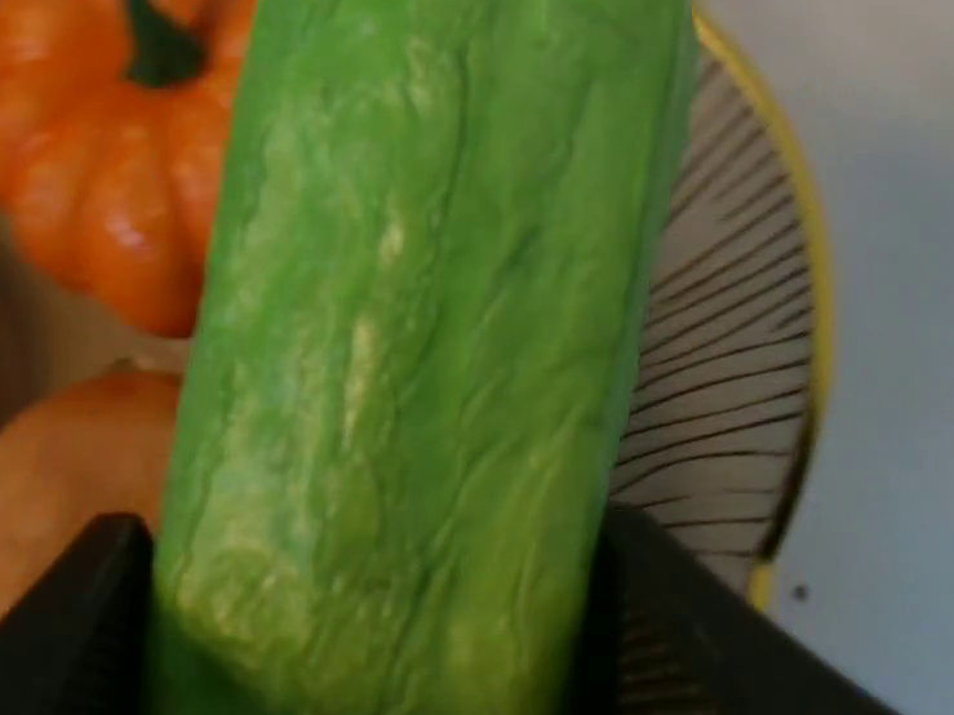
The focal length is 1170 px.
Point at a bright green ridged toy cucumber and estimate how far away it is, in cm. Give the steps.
Pixel: (429, 262)
Opposite edges: (211, 248), (640, 327)
Span in the image = sqrt((640 - 211)^2 + (327 - 248)^2) = 436 px
True span ≈ 3.8 cm
Distance = focal length * true span / span in the image = 1170 * 3.8 / 436 = 10.2 cm
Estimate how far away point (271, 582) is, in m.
0.095
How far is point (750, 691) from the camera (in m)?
0.080
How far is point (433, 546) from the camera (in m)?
0.096
